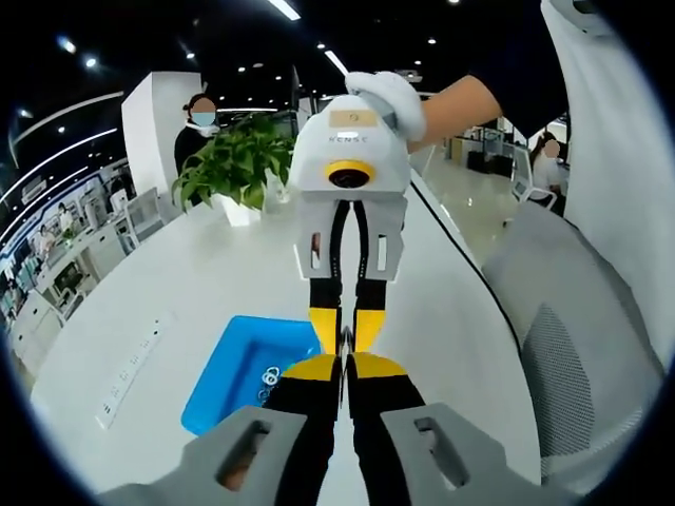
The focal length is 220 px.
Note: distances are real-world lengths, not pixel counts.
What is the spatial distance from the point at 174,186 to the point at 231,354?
539 mm

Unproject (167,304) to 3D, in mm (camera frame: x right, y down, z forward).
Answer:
(-372, 106, 358)

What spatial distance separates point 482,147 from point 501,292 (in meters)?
5.416

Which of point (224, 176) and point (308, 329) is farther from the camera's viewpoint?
point (224, 176)

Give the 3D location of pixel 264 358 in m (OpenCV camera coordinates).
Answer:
(-0.102, 0.138, 0.258)

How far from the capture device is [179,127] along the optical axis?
82.26 inches

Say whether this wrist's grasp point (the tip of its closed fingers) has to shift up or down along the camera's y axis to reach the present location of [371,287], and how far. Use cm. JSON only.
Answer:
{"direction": "up", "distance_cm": 3.5}

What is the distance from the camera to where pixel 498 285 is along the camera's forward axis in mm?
326

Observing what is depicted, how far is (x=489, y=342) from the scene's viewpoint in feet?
0.775

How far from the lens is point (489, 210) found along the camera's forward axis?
104.21 inches

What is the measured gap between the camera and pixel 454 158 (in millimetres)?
4575

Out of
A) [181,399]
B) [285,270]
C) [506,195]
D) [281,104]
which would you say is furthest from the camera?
[281,104]

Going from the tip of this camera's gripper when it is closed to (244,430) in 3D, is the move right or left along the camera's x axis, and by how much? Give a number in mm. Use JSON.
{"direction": "left", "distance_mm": 31}

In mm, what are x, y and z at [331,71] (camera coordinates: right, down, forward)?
(-225, -3977, 3632)

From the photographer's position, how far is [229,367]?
0.226 meters

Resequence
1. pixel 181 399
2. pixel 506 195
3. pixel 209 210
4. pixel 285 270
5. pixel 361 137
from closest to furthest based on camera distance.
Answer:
pixel 361 137, pixel 181 399, pixel 285 270, pixel 209 210, pixel 506 195

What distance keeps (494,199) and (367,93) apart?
3.892 m

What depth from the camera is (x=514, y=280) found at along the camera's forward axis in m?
0.294

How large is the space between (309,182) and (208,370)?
225mm

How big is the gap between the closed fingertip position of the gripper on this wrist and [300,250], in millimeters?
85

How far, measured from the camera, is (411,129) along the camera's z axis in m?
0.112

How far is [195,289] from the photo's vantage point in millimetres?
397

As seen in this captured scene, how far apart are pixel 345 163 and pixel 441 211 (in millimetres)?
582

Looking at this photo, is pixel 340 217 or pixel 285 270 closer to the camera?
pixel 340 217

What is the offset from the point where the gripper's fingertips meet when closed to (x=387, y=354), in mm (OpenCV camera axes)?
(53, 66, 138)

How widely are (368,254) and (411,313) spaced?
0.624ft
